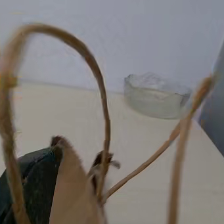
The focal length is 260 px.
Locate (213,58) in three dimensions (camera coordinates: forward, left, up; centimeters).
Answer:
(73.1, -28.6, 15.0)

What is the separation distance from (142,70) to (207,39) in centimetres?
19.8

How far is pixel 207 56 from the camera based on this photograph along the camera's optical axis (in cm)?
73.0

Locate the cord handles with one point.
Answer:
(8, 103)

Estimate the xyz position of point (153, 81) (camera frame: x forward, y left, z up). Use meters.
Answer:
(0.738, -0.119, 0.085)

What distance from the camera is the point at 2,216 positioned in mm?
60

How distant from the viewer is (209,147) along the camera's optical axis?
51.4cm

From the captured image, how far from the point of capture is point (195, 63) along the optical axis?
2.413 feet

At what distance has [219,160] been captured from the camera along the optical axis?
1.531 feet

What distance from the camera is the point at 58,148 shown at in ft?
0.33

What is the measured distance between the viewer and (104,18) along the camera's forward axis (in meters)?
0.67

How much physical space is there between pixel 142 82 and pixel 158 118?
14.1 cm

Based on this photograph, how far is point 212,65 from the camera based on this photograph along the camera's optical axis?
73.8 cm
